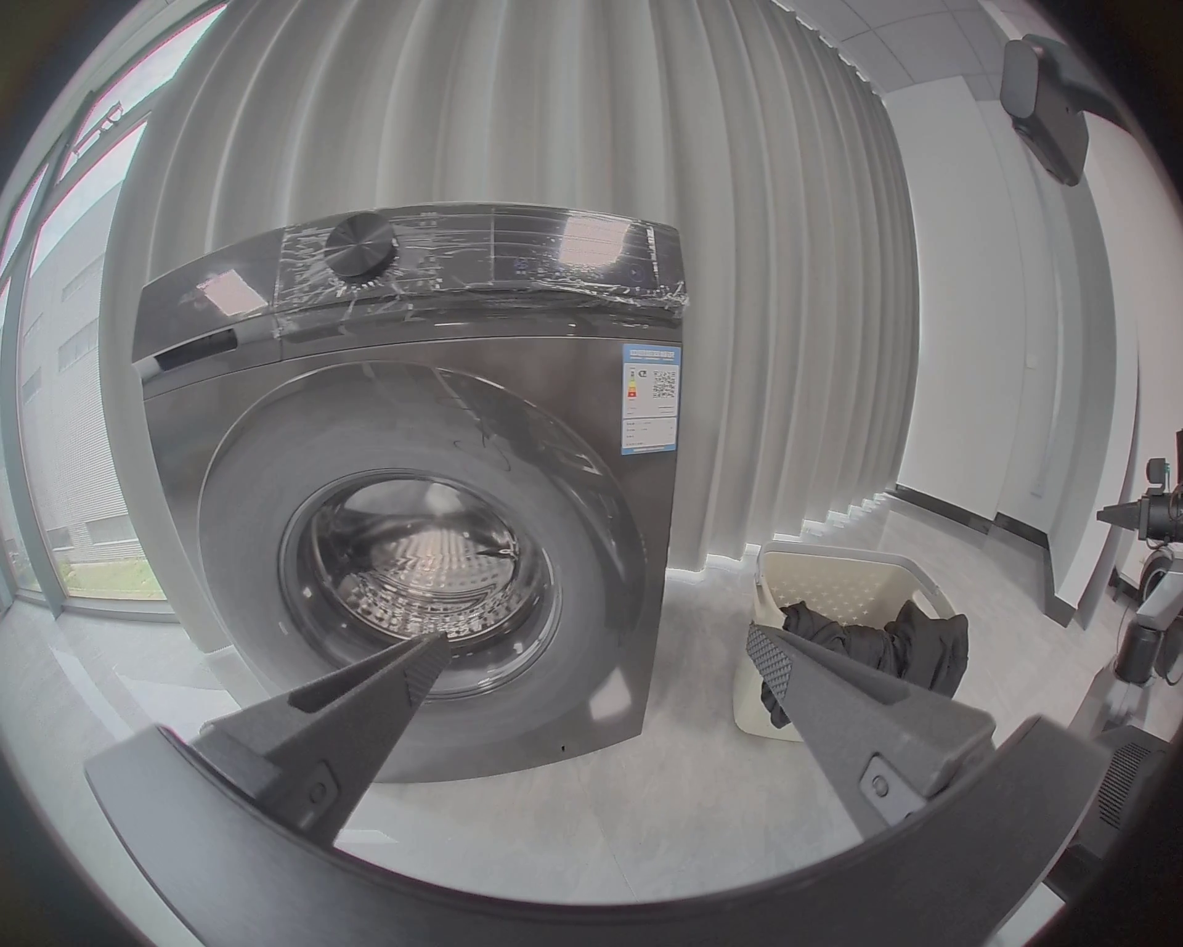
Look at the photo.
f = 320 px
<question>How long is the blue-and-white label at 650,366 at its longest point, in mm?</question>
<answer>Somewhere around 108 millimetres.</answer>
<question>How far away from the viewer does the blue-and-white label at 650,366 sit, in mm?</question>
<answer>About 303 millimetres from the camera.</answer>
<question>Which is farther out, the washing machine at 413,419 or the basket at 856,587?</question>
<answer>The basket is farther.</answer>
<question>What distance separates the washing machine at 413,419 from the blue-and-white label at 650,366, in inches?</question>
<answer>About 8.6 inches apart.</answer>
